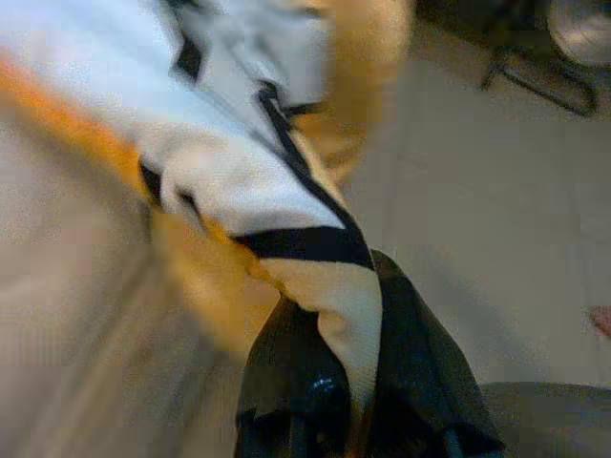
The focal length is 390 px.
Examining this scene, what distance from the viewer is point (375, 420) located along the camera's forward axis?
0.199ft

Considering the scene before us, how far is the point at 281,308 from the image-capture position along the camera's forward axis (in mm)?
73

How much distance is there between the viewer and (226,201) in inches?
2.61

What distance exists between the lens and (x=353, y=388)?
0.060 m

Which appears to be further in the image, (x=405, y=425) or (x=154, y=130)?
(x=154, y=130)

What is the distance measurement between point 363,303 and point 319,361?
0.011m

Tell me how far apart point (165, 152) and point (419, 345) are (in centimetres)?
6.0

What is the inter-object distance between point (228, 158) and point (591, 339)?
43.03 inches

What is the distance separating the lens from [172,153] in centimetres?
7.7

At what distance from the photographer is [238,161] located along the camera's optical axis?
69 millimetres

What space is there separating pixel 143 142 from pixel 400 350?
6.5 centimetres

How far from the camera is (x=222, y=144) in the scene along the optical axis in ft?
0.235

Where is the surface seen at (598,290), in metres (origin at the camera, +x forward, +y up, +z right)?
(0.962, -0.149, 0.724)

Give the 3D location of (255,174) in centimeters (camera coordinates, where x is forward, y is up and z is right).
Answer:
(6.7, 1.0, -0.9)

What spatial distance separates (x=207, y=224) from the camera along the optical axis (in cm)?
7.0

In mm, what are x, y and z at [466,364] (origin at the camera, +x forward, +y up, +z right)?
(65, -22, 27)

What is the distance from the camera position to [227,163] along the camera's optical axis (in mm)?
69

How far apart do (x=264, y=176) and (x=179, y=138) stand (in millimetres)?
23
